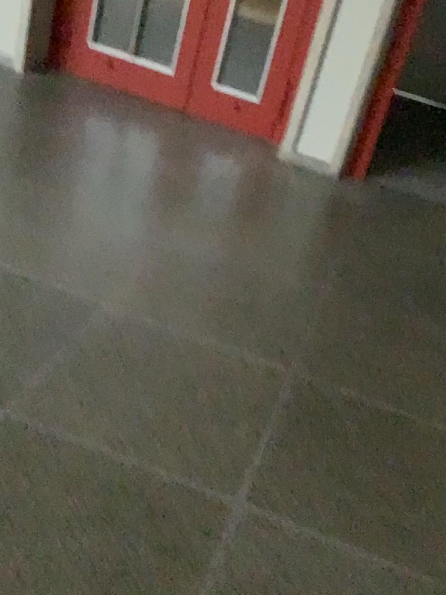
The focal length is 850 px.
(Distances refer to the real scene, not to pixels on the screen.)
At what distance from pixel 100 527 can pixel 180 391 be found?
62 cm

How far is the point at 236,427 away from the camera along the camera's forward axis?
2.48 m

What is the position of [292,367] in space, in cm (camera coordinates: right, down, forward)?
(23, 23, 283)

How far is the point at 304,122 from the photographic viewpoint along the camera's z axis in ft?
15.1

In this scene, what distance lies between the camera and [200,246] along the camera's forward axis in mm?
3467

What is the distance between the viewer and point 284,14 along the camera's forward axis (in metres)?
4.53

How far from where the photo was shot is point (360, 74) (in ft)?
14.2

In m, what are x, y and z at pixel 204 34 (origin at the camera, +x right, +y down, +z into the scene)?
(-0.10, -1.47, 4.69)

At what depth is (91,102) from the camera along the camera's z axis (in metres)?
4.71

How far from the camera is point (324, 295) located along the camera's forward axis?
3351 millimetres

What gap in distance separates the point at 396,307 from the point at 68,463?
169cm

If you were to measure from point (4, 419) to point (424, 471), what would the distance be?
122 centimetres

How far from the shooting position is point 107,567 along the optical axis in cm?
193

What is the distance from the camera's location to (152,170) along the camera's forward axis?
13.3ft

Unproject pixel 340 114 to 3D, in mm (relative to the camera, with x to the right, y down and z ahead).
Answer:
(618, -960, 4419)
